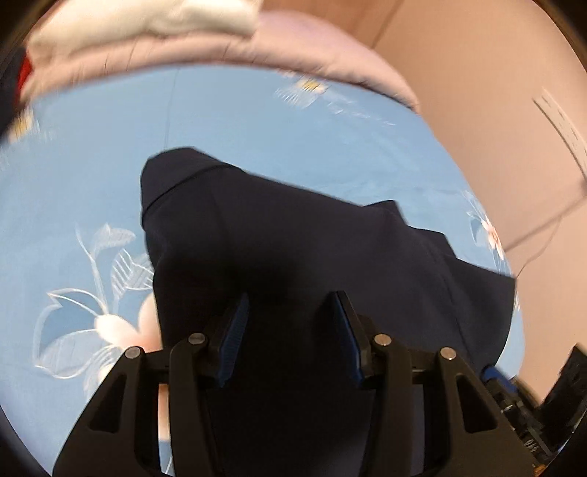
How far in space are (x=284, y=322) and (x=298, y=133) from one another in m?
0.238

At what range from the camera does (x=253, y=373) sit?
0.311ft

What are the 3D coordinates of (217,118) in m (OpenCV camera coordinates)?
(-0.093, -0.147, 0.239)

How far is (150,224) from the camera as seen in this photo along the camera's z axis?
112mm

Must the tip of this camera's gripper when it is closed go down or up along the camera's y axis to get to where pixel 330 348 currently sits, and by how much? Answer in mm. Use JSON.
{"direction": "down", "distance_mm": 22}

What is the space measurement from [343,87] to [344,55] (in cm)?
9.9

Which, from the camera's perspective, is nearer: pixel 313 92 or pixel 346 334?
pixel 346 334

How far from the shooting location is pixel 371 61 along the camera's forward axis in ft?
1.447

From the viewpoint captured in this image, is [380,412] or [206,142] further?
[206,142]

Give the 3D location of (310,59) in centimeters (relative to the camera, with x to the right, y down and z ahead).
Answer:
(3.5, -37.0, 36.1)

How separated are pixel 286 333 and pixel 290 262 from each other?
0.039 meters

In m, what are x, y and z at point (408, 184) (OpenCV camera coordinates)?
(0.169, -0.080, 0.297)

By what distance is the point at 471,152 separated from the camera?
64.5 cm

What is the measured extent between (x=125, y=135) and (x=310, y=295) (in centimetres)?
25.6

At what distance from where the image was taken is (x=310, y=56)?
358 millimetres

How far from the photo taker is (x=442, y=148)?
17.65 inches

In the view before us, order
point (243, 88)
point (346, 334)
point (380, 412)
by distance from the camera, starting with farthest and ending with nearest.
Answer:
point (243, 88), point (346, 334), point (380, 412)

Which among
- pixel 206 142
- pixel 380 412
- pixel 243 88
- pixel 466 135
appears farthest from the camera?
pixel 466 135

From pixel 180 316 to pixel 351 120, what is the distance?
1.215ft

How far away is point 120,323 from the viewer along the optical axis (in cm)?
11.2

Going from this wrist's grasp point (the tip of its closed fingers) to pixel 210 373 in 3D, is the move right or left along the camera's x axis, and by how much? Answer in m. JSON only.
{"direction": "left", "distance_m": 0.027}

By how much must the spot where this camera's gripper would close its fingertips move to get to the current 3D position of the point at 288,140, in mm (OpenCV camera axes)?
(-6, -153, 125)

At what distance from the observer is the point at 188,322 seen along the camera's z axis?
10.0 centimetres

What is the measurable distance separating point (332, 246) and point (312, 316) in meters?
0.046

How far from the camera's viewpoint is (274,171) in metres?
0.222

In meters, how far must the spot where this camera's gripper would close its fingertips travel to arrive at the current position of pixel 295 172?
0.144

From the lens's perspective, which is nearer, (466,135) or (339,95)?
(339,95)
